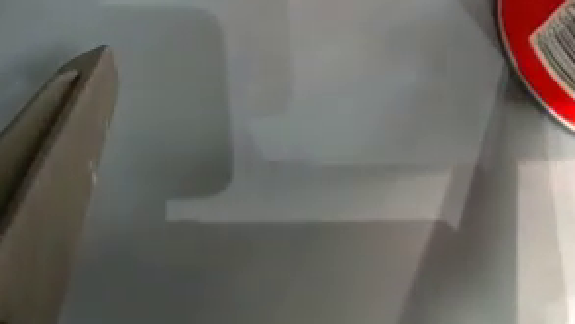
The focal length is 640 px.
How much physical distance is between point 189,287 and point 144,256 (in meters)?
0.011

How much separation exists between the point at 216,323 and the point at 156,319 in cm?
1.2

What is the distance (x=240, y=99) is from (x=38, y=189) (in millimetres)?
60

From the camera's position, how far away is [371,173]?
0.141 metres

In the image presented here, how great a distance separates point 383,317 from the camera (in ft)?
0.441

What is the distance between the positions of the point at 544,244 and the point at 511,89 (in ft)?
0.118

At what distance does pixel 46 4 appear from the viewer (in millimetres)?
148

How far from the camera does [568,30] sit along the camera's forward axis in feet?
0.410

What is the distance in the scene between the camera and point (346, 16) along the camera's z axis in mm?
151

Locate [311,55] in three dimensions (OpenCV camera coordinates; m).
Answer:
(0.006, -0.024, 0.148)

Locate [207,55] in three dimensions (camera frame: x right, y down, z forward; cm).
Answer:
(-1.8, -2.4, 14.7)

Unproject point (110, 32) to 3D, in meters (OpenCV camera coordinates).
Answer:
(-0.040, -0.029, 0.147)

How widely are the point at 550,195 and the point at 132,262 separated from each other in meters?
0.091

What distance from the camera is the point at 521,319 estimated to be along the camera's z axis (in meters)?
0.136

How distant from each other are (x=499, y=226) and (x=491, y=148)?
0.69 inches

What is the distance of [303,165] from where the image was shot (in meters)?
0.141

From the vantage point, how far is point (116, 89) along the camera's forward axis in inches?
5.11

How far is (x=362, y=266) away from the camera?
0.137 metres
